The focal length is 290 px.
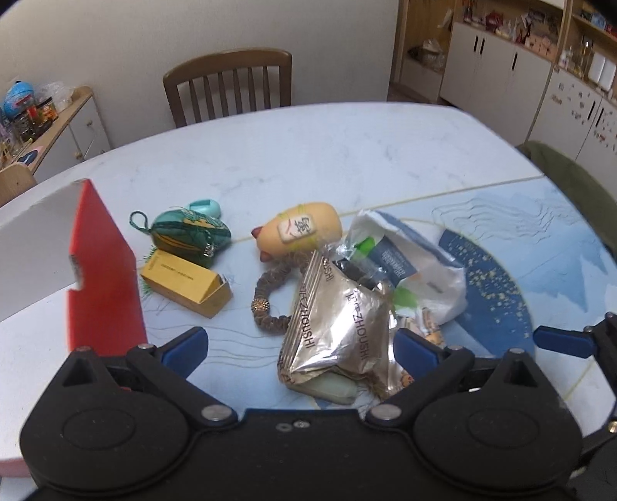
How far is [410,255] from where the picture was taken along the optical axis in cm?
20.8

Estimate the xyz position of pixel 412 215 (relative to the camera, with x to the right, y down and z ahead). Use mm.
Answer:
(126, -54, 311)

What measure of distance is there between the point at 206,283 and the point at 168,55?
102.6 cm

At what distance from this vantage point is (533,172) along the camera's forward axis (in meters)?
0.406

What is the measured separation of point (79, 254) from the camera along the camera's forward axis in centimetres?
14.3

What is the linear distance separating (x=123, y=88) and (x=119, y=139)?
22.2cm

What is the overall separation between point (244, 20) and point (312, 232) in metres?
1.028

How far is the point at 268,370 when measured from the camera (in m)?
0.208

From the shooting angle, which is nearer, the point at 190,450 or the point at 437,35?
the point at 190,450

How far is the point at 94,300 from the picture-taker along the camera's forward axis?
146 millimetres

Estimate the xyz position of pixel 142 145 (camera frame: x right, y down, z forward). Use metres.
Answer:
(-0.282, -0.204, 0.418)

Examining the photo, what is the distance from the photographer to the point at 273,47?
0.796 m

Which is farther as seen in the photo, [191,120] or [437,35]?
[437,35]

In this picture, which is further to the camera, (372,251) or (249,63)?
(249,63)

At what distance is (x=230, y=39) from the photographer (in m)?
0.799

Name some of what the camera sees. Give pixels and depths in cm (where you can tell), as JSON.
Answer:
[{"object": "brown bead bracelet", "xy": [270, 297]}, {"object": "white-and-blue plastic bag", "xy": [420, 270], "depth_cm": 19.9}, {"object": "red box", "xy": [104, 278], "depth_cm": 17.4}, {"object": "yellow carton", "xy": [185, 283], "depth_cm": 21.7}, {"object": "mahjong tile", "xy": [299, 231], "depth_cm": 23.3}, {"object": "green woven pouch", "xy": [189, 235], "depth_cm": 23.0}]

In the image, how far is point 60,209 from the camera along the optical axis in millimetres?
188

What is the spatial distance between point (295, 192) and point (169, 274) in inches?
6.89
